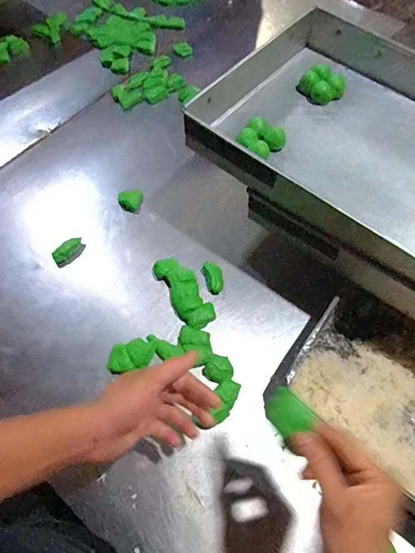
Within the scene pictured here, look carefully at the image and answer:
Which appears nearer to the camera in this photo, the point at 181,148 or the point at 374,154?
the point at 374,154

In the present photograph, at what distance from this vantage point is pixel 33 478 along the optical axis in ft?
1.104

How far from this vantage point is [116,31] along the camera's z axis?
3.206 ft

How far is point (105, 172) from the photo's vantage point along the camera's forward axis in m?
0.786

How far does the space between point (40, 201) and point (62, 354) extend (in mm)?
308

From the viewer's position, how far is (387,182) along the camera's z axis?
58.3 centimetres

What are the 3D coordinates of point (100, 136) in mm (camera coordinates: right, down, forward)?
(-232, -303, 839)

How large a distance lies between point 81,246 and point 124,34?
2.113 ft

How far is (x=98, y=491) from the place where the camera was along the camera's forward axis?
1.582 ft

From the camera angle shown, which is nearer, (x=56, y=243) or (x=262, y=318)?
(x=262, y=318)

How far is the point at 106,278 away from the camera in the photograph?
63.3 cm

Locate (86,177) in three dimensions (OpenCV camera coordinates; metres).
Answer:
(-0.234, -0.192, 0.757)

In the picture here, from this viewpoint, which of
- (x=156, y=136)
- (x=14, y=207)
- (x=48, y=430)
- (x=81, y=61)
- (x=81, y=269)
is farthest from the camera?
(x=81, y=61)

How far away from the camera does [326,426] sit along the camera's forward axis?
34.6cm

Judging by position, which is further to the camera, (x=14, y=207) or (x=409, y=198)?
(x=14, y=207)

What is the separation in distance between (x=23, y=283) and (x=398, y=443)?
60.7 centimetres

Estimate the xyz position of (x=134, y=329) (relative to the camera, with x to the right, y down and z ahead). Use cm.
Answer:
(-11.3, 8.2, 60.1)

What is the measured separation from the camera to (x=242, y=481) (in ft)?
1.604

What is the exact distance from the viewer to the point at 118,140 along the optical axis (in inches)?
32.68

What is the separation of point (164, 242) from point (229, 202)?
0.489 ft

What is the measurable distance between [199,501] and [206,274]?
31.4 cm

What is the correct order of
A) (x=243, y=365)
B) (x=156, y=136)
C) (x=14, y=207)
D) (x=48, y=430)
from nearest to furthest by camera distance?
1. (x=48, y=430)
2. (x=243, y=365)
3. (x=14, y=207)
4. (x=156, y=136)

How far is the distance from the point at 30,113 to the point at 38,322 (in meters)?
0.598
